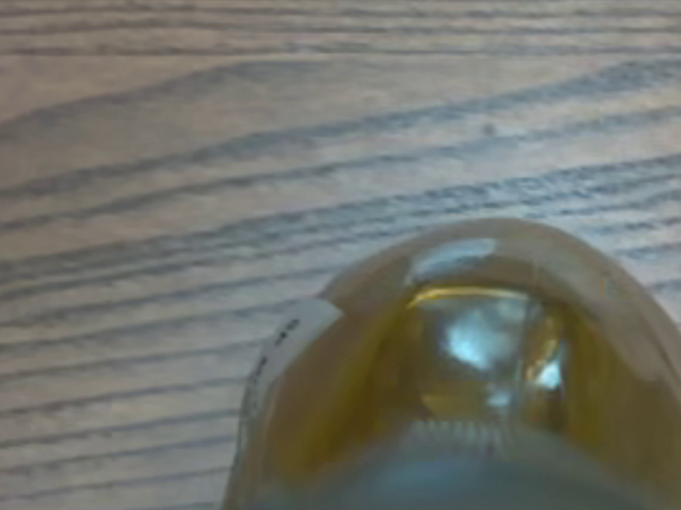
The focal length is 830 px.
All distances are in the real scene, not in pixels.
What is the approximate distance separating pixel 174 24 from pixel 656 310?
0.14m

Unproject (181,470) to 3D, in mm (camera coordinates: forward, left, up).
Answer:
(192, 35, -49)

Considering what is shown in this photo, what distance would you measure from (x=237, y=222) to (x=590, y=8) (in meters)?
0.10

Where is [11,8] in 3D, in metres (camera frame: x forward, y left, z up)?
(0.217, 0.081, 0.061)

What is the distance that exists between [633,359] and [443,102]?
0.08 m

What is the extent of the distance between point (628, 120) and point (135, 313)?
0.420 feet

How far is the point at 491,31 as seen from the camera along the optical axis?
20.6 centimetres

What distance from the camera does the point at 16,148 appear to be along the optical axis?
21.0cm

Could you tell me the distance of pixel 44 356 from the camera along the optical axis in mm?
200

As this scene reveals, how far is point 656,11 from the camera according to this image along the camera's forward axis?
20.4 cm

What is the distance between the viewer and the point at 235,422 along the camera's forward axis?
0.634 ft

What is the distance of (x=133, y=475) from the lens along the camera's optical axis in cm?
19.3

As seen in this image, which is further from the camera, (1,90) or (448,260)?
(1,90)

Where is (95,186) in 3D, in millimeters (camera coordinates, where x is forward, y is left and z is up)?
(207, 58, 16)

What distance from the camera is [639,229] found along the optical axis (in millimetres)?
194

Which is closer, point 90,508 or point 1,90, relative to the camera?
point 90,508

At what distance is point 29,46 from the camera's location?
0.706ft

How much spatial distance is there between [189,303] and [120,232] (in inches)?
0.95

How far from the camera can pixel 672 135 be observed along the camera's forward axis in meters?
0.20

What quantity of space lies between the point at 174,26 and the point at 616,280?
12.6 centimetres
